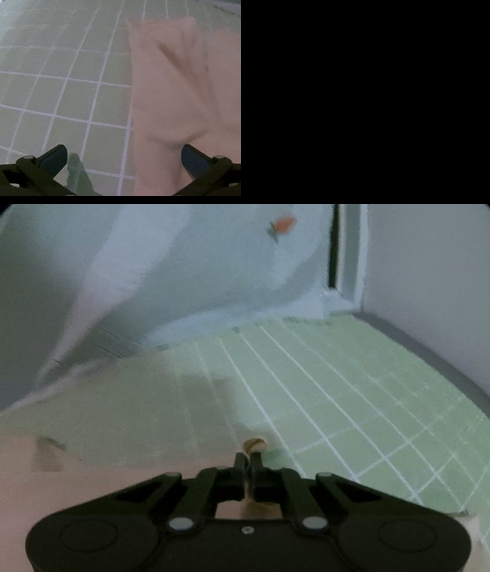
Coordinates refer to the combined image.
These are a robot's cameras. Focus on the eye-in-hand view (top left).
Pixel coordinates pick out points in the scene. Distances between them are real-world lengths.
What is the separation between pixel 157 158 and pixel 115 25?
7.47 inches

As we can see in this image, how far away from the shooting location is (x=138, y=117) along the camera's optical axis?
0.176 metres

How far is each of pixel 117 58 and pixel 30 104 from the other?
11.4 centimetres

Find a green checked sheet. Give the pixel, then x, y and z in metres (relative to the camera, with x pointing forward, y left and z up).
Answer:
(39, 72), at (0.206, 0.099, 0.031)

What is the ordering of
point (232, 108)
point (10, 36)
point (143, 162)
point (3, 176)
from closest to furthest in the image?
point (3, 176)
point (143, 162)
point (232, 108)
point (10, 36)

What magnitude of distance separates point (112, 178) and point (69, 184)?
0.039 metres

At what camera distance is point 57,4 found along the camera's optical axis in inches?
11.38

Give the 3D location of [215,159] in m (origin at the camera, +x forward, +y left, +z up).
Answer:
(0.092, -0.055, -0.036)

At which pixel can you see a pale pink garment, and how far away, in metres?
(211,84), 0.195 metres

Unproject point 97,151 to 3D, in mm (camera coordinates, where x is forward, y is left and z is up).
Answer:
(159, 21, -48)

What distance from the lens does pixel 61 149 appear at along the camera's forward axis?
122 millimetres

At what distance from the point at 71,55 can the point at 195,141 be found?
0.562 ft

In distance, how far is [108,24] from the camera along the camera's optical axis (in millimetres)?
254

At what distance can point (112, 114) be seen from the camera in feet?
0.588

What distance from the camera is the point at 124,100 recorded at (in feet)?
0.615

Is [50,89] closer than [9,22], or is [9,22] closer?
[50,89]

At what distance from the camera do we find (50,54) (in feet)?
0.725

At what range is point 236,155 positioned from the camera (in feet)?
0.478

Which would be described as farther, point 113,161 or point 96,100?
point 96,100
